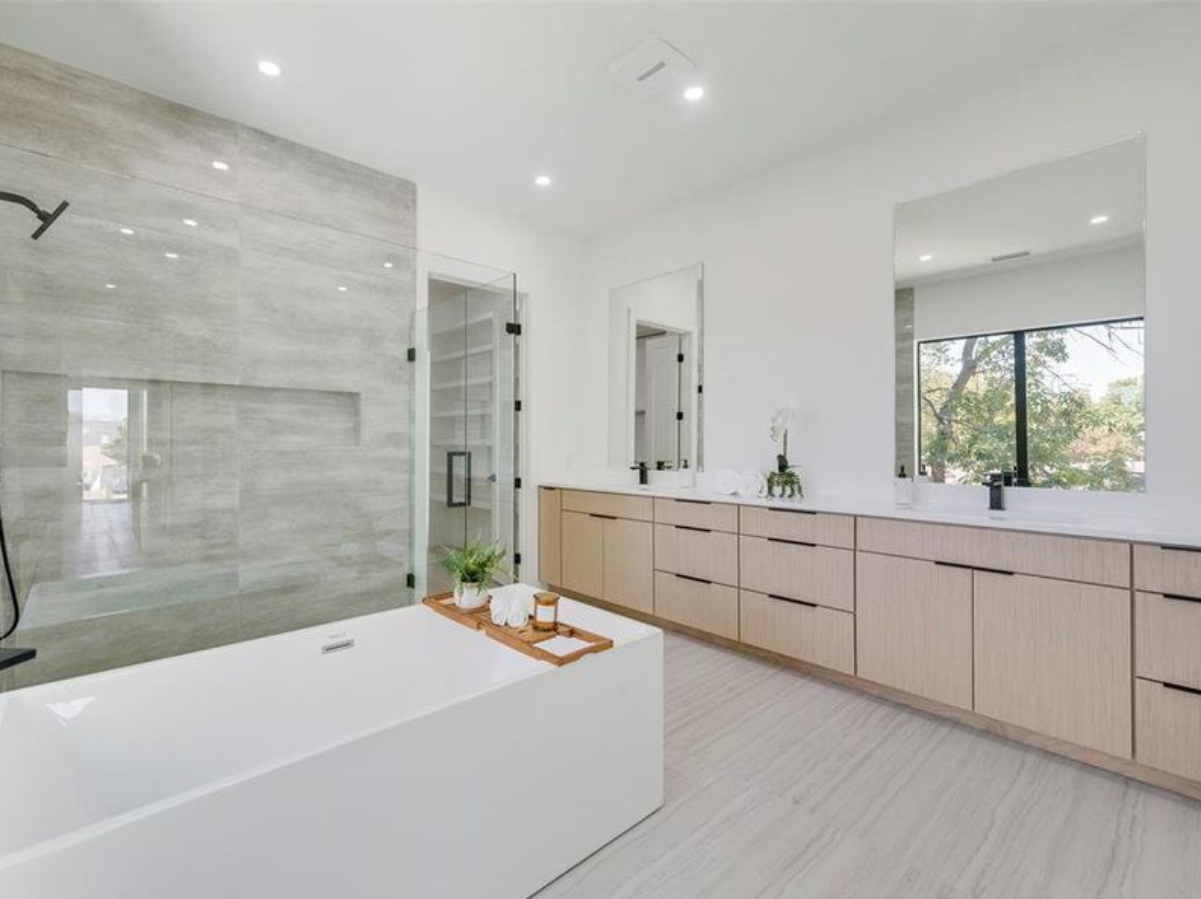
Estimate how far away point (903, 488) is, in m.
2.795
